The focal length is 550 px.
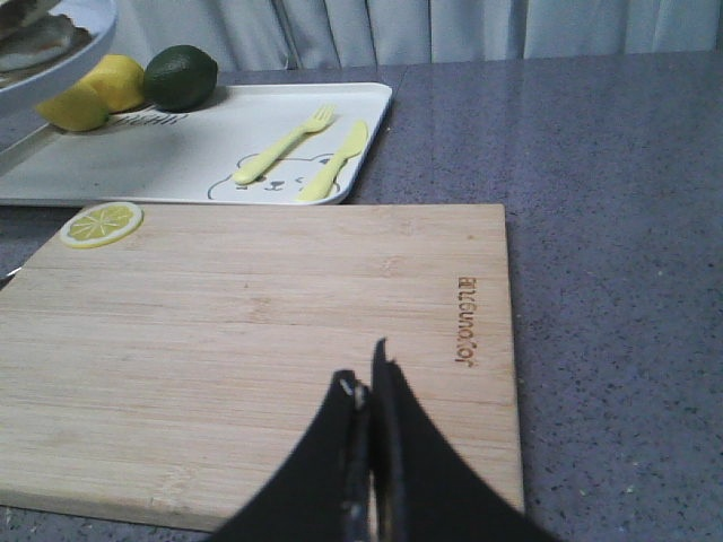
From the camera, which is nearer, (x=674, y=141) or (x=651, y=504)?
(x=651, y=504)

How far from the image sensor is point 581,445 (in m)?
0.252

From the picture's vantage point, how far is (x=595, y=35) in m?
0.662

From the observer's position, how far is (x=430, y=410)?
0.255 metres

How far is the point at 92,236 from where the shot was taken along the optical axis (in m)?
0.405

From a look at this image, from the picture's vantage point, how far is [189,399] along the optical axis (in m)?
0.276

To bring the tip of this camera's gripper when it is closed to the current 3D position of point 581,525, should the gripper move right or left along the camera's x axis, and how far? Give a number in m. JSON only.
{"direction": "right", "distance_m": 0.086}

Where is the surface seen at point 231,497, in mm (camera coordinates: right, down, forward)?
(-52, 99, 231)

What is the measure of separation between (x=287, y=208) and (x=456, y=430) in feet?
0.743

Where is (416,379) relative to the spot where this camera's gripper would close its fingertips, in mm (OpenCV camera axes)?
(25, 27, 154)

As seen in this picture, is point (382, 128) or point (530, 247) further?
point (382, 128)

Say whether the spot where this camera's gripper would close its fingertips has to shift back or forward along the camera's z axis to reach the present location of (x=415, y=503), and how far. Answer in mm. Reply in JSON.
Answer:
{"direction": "back", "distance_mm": 48}

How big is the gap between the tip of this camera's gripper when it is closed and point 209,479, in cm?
15.3

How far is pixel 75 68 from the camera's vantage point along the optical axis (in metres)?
0.420

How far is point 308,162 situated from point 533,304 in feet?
0.849

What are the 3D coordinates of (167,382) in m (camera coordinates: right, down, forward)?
(-0.098, 0.064, 0.287)

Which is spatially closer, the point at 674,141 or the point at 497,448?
the point at 497,448

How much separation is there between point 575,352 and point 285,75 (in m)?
0.573

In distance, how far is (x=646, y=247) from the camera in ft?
1.187

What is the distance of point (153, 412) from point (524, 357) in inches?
7.53

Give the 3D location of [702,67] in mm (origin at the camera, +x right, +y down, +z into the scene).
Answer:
(372, -206, 606)

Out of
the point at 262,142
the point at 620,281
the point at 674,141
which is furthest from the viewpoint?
the point at 262,142

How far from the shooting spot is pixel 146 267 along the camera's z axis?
374mm

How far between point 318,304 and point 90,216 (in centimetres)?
21.8

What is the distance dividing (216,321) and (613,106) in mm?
441

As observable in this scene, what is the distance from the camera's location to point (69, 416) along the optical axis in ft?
0.905

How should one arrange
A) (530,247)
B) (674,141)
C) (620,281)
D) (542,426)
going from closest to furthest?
(542,426) < (620,281) < (530,247) < (674,141)
